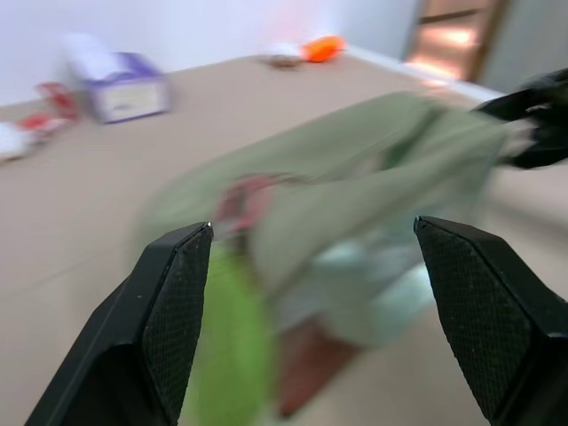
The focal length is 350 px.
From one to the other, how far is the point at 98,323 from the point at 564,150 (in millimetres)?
318

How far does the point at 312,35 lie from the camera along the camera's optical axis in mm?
812

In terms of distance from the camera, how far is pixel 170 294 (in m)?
0.070

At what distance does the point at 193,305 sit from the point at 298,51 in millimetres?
751

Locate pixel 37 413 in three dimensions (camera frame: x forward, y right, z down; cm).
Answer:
(5.2, -3.7, 3.0)

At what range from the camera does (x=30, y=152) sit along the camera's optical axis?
433mm

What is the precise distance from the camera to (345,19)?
842mm

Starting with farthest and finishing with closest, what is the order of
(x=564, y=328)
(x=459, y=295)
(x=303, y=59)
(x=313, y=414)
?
(x=303, y=59) → (x=313, y=414) → (x=459, y=295) → (x=564, y=328)

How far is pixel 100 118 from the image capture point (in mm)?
497

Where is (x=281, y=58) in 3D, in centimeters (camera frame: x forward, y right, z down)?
(72.2, -0.5, -32.4)

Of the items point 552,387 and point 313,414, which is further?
point 313,414

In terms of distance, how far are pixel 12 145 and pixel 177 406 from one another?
1.541 feet

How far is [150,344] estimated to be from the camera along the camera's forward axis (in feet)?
0.200

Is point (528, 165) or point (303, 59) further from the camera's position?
point (303, 59)

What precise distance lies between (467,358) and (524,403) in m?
0.014

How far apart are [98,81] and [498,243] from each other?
0.528 m

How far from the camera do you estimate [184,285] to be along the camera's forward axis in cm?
7.8

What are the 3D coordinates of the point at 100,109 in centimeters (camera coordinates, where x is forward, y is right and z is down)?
(48.3, -25.5, -14.6)

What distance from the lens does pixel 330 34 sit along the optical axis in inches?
33.04

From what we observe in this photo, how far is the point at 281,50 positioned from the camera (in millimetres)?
727

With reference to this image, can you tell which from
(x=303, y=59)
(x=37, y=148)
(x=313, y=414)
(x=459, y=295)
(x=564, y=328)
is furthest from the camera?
(x=303, y=59)

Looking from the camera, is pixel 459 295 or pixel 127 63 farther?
pixel 127 63

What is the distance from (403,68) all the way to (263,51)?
1.045ft
